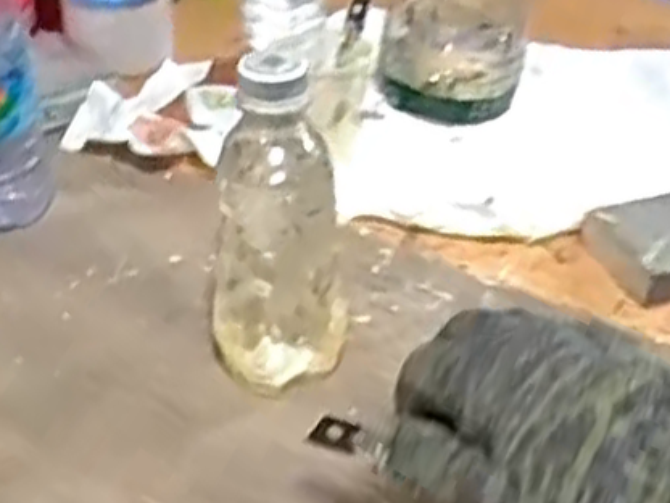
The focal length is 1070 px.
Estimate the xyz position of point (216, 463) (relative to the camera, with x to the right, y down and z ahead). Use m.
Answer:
(-0.054, 0.096, 0.489)

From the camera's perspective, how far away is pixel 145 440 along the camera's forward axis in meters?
0.498

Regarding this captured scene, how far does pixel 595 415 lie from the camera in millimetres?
341

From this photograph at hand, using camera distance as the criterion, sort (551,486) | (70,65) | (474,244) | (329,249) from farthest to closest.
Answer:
(70,65) → (474,244) → (329,249) → (551,486)

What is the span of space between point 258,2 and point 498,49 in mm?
167

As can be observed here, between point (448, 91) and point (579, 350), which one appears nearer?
point (579, 350)

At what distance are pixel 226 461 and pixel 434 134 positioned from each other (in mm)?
326

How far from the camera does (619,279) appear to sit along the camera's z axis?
0.601 metres

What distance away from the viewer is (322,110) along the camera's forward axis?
0.687 meters

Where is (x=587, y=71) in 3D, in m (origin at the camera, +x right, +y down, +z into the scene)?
(0.195, -0.139, 0.826)

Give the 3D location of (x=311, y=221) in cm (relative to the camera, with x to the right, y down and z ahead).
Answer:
(-1.0, -1.3, 47.1)

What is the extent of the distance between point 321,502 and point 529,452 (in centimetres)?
15.2

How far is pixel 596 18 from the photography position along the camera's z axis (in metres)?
0.905

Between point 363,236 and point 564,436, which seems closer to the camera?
point 564,436

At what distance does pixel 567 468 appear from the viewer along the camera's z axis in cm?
33.8

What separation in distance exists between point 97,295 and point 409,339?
0.170m

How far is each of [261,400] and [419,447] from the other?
0.161 m

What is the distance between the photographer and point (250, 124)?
1.524 ft

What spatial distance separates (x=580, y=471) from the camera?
1.103 feet

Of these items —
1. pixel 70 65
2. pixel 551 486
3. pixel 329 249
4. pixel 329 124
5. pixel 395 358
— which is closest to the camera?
pixel 551 486

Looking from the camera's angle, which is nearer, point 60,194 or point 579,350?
point 579,350

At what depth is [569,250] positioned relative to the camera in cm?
62.5

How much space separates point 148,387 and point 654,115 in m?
0.488
